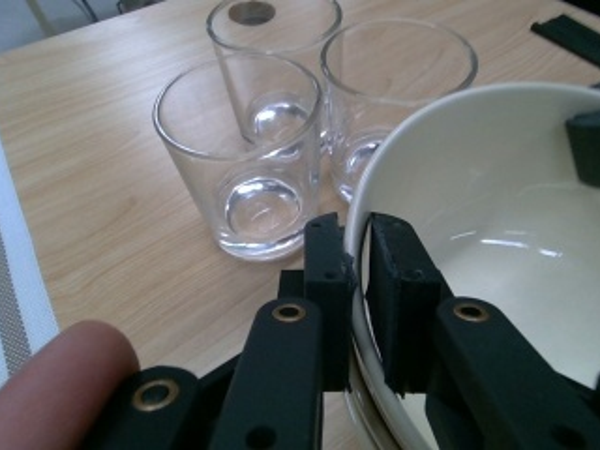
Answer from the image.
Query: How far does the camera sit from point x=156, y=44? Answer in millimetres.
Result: roughly 373 mm
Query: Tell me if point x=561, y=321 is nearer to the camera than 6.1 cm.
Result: no
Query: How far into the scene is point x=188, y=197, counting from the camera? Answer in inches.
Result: roughly 10.2 in
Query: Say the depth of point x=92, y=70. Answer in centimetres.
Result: roughly 35.3 cm
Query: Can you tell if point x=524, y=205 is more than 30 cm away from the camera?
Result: no
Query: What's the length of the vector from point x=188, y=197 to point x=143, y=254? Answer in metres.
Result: roughly 0.045 m
